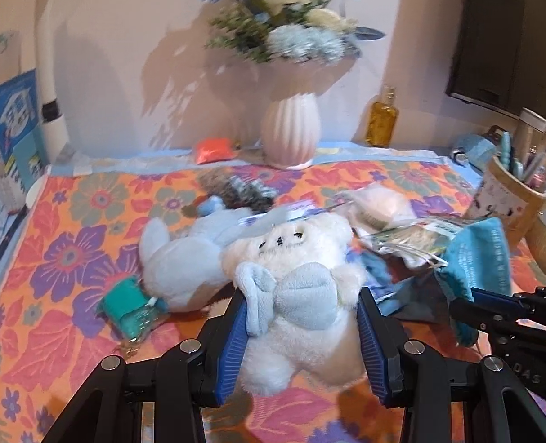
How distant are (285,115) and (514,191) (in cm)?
31.6

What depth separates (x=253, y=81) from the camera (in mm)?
439

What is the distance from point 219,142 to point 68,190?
259 millimetres

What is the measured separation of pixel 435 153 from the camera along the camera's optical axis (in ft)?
1.853

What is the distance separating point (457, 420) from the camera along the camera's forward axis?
0.142 metres

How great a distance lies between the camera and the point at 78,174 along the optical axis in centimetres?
35.2

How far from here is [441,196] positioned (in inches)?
15.64

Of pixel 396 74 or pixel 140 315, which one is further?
pixel 396 74

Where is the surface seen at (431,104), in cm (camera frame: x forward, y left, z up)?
(52.4, -36.3, 27.7)

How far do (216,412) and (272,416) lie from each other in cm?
4.0

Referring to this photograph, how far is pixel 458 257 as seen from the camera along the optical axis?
0.194 meters

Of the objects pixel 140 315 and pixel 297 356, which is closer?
pixel 297 356

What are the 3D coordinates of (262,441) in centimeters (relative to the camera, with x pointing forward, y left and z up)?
(14.4, 1.1, -15.0)

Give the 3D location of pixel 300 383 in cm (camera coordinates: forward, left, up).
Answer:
(18.1, -1.8, -12.1)

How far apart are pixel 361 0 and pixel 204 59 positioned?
11.78 inches

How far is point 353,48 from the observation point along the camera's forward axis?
1.384 ft

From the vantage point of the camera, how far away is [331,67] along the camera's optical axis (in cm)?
44.6

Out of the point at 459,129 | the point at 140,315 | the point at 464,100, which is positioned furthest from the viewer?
the point at 459,129

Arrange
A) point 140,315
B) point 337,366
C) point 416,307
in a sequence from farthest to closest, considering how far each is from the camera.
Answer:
point 416,307, point 140,315, point 337,366

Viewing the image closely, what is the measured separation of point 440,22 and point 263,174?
1.654 feet

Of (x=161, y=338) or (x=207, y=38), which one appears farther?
(x=207, y=38)

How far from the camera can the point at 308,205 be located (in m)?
0.323

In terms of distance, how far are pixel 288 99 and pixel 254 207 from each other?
178 millimetres
